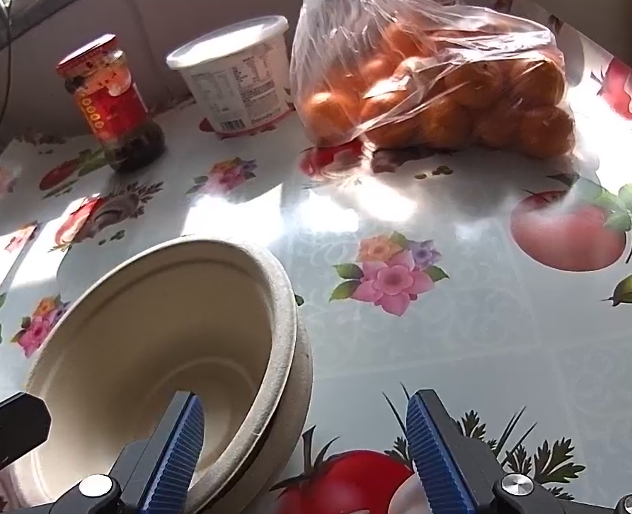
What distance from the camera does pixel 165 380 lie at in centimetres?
18.8

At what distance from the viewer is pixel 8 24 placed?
48.9 cm

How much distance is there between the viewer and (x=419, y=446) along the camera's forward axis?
4.01 inches

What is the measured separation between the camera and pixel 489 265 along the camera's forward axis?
0.21m

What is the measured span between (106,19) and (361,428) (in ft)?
1.99

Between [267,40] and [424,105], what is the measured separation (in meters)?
0.16

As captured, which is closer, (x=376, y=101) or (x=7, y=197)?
(x=376, y=101)

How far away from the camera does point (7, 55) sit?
51.0 centimetres

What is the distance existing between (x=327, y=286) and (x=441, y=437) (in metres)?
0.14

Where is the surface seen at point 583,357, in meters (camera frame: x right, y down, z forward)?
(0.116, 0.041, 0.159)

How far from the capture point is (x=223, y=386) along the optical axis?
17.7 cm

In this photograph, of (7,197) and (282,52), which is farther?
(7,197)

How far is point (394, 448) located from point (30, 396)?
0.14 metres

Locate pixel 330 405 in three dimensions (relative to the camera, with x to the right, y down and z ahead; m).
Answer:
(0.006, 0.063, 0.178)

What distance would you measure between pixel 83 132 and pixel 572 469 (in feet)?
2.33

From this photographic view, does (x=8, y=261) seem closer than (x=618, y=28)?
Yes

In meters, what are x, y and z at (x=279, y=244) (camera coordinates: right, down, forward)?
(-0.022, -0.008, 0.262)

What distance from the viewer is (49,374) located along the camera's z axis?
6.39 inches

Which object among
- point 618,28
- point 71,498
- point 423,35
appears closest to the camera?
point 71,498

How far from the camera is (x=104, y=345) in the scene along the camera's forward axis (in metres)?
0.18

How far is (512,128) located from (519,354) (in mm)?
162

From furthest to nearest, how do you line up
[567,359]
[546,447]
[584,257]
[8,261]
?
[8,261], [584,257], [567,359], [546,447]

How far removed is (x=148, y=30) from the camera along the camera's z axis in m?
0.51
